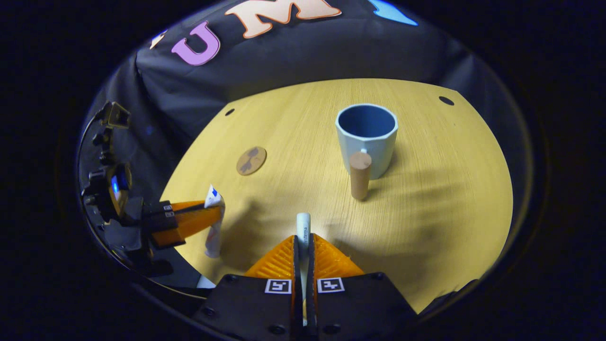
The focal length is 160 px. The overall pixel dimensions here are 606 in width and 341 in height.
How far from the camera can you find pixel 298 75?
0.477 metres

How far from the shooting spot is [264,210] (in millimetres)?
259

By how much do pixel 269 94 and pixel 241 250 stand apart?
0.618 meters

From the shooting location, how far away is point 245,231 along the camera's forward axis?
0.246 meters

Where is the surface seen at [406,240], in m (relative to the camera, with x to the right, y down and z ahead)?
(0.145, 0.105, 0.158)

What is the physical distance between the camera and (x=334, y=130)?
1.020 feet

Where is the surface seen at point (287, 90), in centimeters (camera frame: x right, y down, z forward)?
(-6.4, -37.7, 51.3)

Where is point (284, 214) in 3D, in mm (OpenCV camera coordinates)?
(-33, 76, 243)

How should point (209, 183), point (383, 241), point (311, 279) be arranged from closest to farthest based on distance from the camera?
point (311, 279) → point (383, 241) → point (209, 183)

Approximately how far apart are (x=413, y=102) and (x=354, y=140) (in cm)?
32.8

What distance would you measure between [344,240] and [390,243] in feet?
0.220

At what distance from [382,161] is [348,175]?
0.071 metres

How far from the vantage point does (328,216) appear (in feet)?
0.710

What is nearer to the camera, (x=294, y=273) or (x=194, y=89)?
(x=294, y=273)

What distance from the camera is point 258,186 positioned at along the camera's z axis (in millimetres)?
295

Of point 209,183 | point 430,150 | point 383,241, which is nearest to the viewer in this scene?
point 383,241

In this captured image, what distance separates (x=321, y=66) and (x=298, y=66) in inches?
3.42

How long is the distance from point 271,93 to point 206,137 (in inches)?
13.82

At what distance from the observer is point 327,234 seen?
0.204 metres

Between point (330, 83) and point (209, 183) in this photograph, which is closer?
point (209, 183)

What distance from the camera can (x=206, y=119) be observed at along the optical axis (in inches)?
25.44

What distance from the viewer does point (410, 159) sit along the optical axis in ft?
0.722
